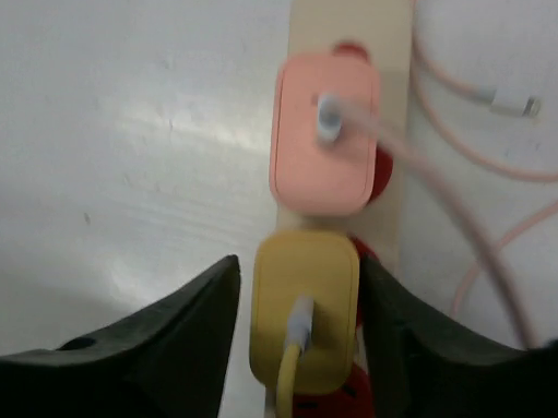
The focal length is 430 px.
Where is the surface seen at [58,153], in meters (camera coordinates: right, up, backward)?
(-0.099, 0.025, -0.202)

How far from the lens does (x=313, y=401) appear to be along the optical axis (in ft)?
0.49

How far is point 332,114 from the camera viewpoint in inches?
4.16

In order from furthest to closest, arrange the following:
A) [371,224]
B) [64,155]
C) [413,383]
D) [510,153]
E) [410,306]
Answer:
1. [64,155]
2. [510,153]
3. [371,224]
4. [410,306]
5. [413,383]

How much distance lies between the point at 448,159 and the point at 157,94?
0.13 metres

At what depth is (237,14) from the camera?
0.20 meters

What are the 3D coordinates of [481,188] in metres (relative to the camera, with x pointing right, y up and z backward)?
(0.089, 0.009, -0.182)

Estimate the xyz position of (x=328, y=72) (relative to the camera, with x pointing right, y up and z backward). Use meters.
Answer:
(0.013, 0.037, -0.115)

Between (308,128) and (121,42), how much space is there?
0.418 ft

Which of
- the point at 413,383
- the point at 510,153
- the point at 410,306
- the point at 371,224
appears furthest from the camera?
the point at 510,153

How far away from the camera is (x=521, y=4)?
0.18m

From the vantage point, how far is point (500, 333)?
17.9 centimetres

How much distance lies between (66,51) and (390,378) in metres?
0.20

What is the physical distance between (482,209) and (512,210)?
1.3 cm

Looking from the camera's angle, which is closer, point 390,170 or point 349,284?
point 349,284

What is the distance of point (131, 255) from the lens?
0.20 meters

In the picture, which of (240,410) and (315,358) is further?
(240,410)

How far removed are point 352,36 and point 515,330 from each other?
142mm

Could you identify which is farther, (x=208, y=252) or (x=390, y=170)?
(x=208, y=252)

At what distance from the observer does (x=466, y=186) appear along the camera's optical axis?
7.18 inches

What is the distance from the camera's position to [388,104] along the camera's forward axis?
6.29 inches

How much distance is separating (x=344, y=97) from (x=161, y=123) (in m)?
0.11

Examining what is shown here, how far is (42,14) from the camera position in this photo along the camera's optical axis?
0.20 m
